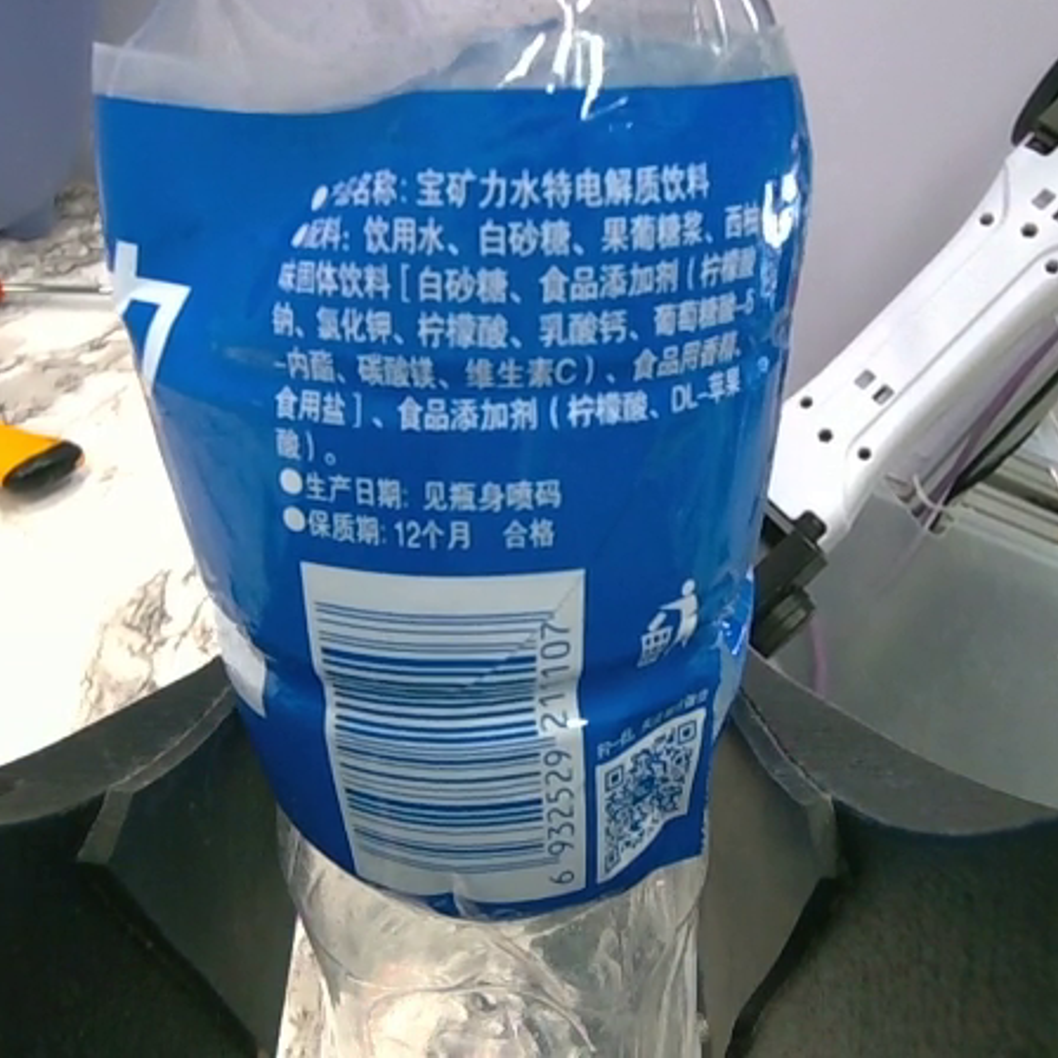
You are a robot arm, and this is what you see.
<question>narrower than 3 cm, the blue label?
Options: No | Yes</question>
<answer>No</answer>
<question>what depth is the blue label at
Options: 2.9 cm | 6.4 cm</question>
<answer>6.4 cm</answer>
